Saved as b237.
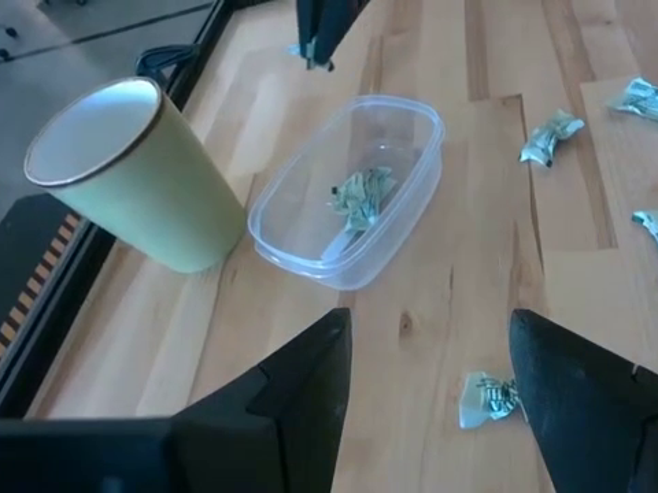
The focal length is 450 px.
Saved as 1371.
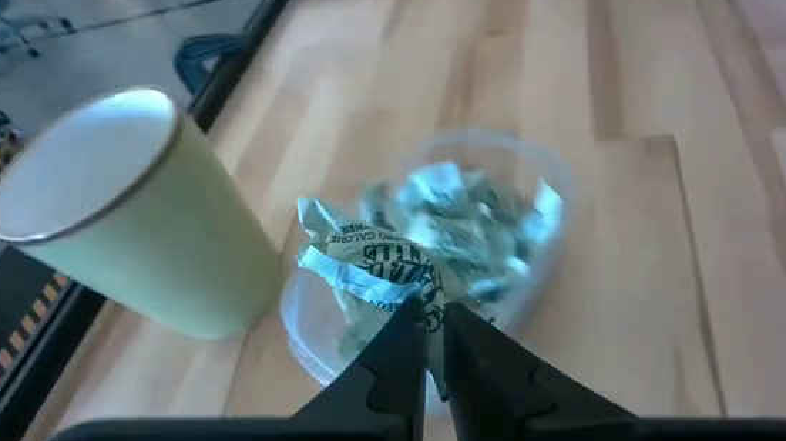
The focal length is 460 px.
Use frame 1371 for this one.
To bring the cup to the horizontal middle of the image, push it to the right.
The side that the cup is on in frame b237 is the left.
